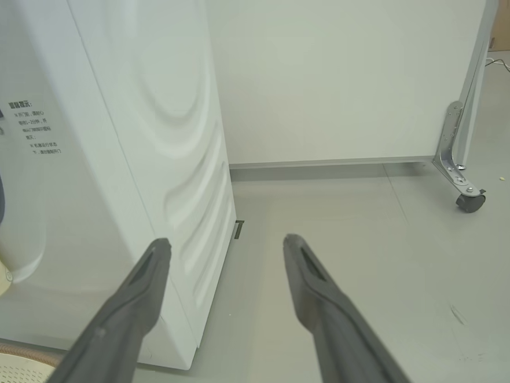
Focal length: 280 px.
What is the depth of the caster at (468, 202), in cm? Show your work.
Actual size ~ 6.7 cm
Edges: (458, 205), (485, 199)
Apparent size = sqrt((485 - 458)**2 + (205 - 199)**2) = 28 px
Depth = focal length * actual size / apparent size = 280 * 6.7 / 28 = 67.0 cm
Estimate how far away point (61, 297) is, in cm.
40.9
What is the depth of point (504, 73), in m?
1.529
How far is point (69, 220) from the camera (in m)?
0.302
